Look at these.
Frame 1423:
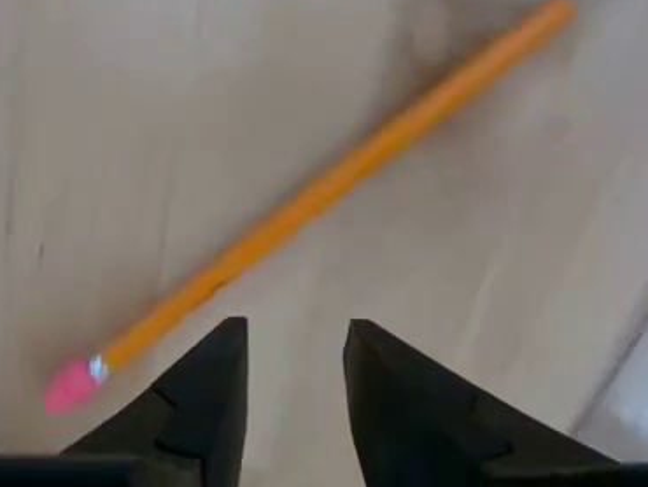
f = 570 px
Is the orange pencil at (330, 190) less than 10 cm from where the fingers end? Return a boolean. True
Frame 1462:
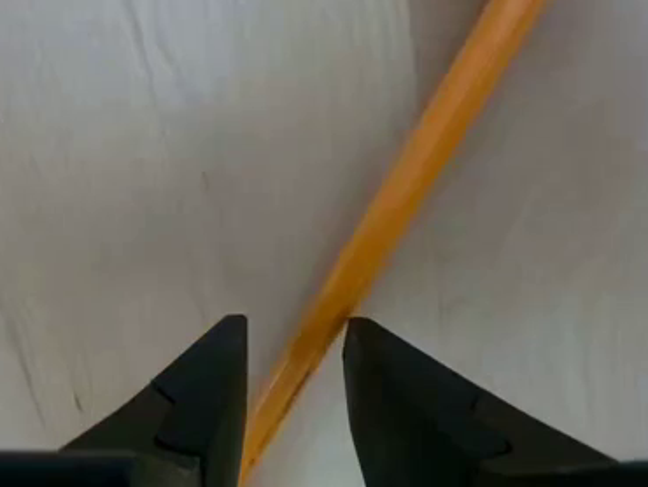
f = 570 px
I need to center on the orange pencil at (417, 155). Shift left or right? right
